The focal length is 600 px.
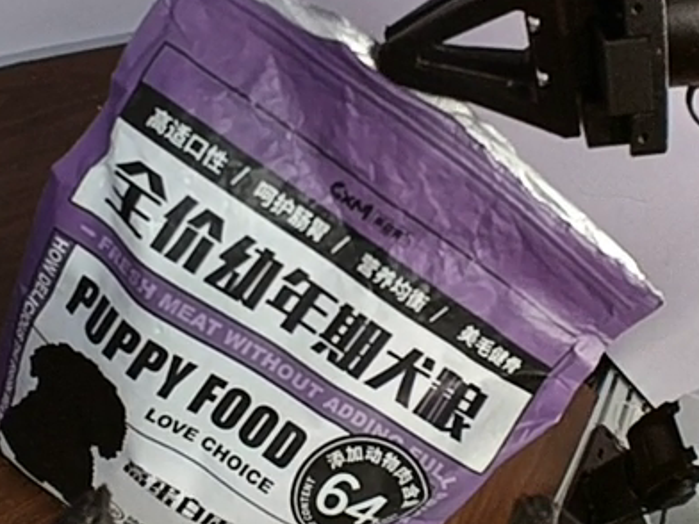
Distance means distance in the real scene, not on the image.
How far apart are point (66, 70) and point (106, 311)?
1.514ft

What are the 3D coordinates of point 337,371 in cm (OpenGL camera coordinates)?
(-0.5, -4.8, -25.9)

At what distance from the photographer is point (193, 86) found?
22.8 centimetres

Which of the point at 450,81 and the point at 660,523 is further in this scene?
the point at 660,523

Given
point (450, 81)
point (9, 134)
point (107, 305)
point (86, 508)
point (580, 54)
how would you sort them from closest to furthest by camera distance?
point (86, 508) → point (580, 54) → point (450, 81) → point (107, 305) → point (9, 134)

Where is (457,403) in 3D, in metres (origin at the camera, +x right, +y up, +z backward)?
(0.049, -0.064, -0.264)

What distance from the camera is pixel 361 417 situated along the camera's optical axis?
262mm

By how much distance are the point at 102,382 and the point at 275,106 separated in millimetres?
144

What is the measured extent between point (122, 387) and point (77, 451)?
0.06 metres

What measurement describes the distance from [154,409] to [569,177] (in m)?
0.57

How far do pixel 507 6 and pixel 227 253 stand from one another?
0.473ft

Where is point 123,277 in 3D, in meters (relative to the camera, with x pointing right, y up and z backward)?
(-0.094, -0.007, -0.238)

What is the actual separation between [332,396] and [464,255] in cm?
8.4

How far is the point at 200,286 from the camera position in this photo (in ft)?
0.79

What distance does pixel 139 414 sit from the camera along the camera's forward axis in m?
0.25

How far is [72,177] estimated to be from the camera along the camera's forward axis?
0.759 ft

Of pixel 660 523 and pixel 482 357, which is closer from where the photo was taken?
pixel 482 357

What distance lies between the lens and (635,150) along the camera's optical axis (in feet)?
0.61

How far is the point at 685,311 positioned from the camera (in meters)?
0.66

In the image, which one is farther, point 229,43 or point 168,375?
point 168,375

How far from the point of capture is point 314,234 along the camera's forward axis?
24.9 centimetres

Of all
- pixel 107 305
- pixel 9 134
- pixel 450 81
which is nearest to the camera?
pixel 450 81

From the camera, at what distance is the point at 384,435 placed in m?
0.26
